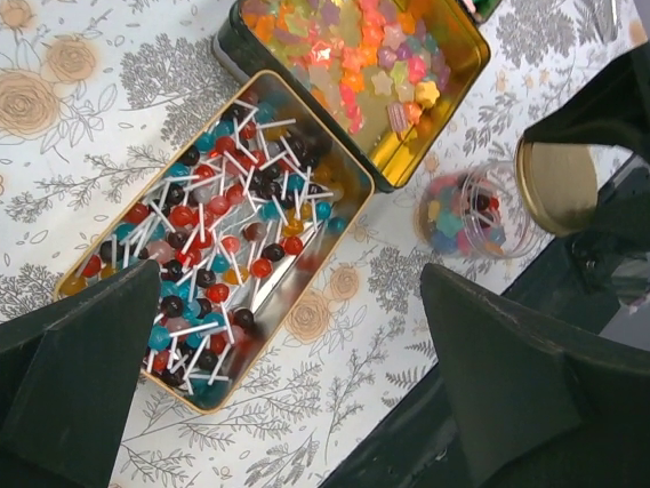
To be level with the gold lid seen at (555, 173), the gripper must still advance 147 millimeters.
For the fingers to line up with the gold lid seen at (555, 173), the hand should shift 188 millimeters right.
